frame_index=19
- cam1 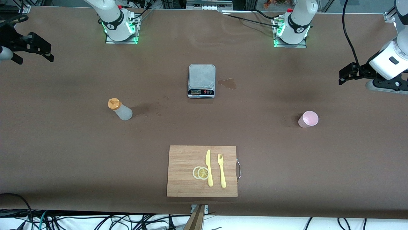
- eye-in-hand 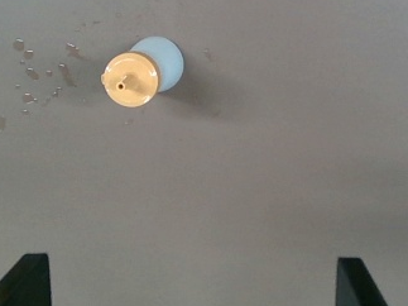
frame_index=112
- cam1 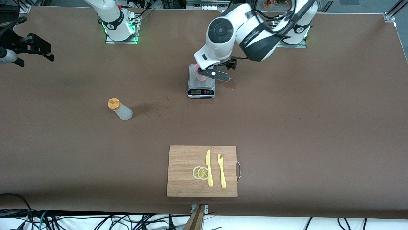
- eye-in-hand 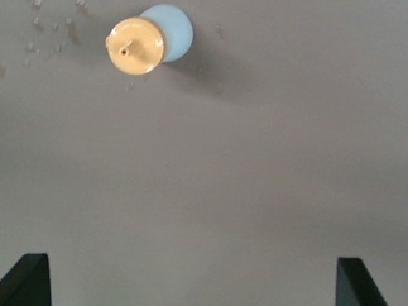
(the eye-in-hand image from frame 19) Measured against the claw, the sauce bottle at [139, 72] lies left.
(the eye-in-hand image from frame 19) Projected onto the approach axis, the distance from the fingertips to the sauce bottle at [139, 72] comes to 31 centimetres.
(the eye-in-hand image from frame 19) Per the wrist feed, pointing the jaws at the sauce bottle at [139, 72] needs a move up.
